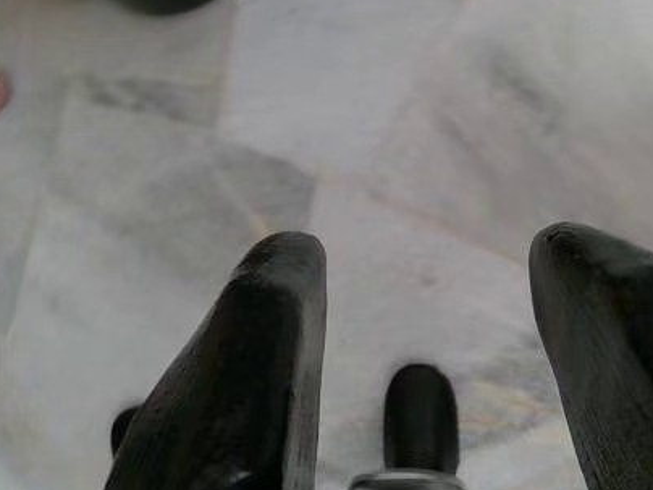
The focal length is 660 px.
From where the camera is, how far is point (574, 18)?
0.659 meters

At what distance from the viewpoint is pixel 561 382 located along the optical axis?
0.092 meters

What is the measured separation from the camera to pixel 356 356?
0.664 meters

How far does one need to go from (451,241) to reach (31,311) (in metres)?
0.474

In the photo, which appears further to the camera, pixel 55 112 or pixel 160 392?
pixel 55 112

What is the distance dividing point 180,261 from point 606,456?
669mm

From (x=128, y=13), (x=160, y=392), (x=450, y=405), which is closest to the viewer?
(x=160, y=392)

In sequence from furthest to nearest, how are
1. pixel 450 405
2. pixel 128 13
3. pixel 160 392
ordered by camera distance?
pixel 128 13 → pixel 450 405 → pixel 160 392

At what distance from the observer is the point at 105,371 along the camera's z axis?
72.4 cm

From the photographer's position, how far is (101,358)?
0.726 m

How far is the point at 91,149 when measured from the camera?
0.760 metres

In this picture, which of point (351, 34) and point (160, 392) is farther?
point (351, 34)

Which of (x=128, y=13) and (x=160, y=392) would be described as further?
(x=128, y=13)

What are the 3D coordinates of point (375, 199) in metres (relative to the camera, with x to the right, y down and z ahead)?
(0.051, -0.048, 0.677)

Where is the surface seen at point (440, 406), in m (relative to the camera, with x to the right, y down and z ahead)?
(0.108, 0.153, 0.627)

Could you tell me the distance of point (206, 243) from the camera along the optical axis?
711 mm

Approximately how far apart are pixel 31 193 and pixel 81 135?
0.293 feet

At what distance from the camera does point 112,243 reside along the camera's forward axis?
2.419 ft

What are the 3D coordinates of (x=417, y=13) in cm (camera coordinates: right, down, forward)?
(9.9, -25.1, 69.0)

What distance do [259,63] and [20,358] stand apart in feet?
1.387

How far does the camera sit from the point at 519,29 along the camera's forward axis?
26.28 inches

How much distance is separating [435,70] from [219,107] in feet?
0.795
